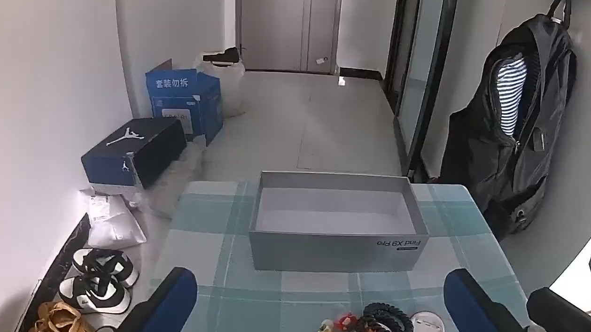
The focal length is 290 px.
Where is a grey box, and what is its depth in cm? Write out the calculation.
Location: (313, 221)
Endpoints: (337, 271), (341, 173)
Apparent span = sqrt((341 - 337)^2 + (271 - 173)^2) = 98 px
Real span: about 11.5 cm
Distance from the camera = focal length * real span / apparent span = 290 * 11.5 / 98 = 34.0 cm
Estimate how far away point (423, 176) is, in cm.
106.6
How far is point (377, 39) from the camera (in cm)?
206.0
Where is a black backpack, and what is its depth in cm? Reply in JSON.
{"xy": [503, 170], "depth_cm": 43.4}
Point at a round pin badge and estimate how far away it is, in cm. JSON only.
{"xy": [427, 325], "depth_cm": 25.7}
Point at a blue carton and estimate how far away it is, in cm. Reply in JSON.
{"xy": [187, 96], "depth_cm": 111.0}
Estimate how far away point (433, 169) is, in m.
1.021
